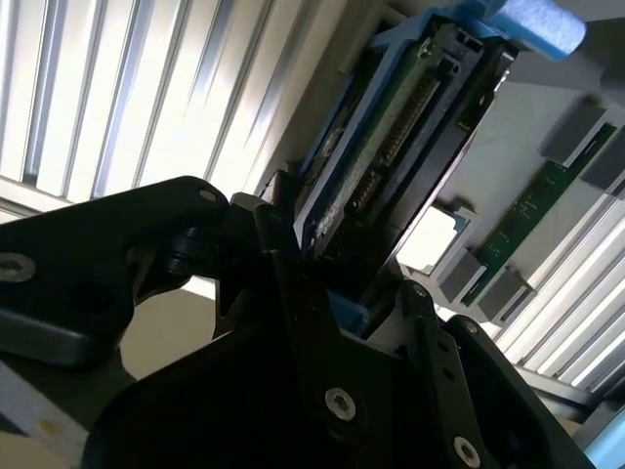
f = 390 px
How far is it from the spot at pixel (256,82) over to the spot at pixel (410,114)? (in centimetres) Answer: Roughly 15.8 centimetres.
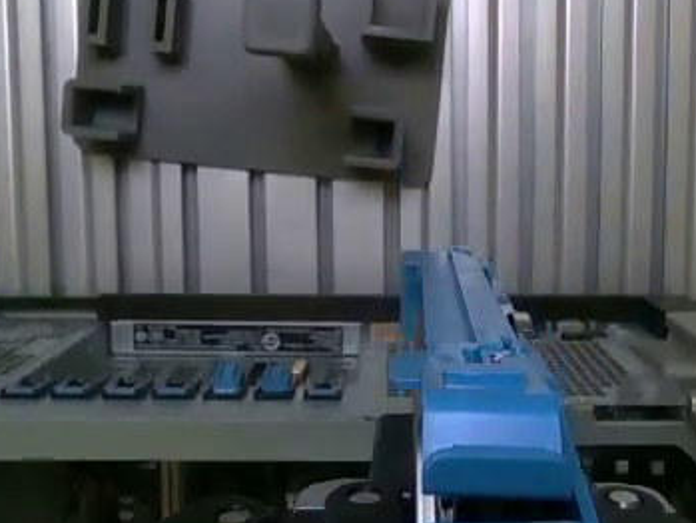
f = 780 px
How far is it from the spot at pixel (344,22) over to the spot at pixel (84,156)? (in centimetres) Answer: Roughly 17.0 centimetres.
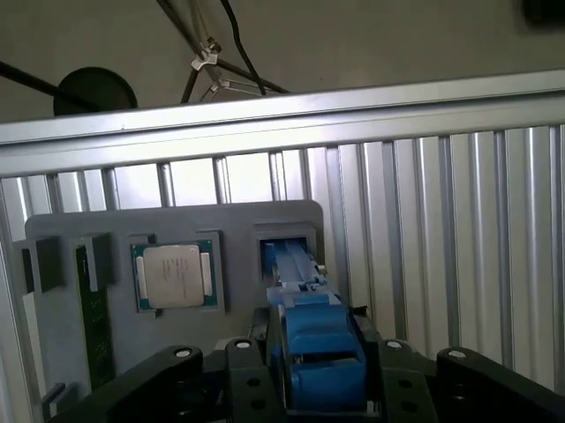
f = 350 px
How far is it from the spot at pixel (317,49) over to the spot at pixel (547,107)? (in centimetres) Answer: Roughly 90.1 centimetres.
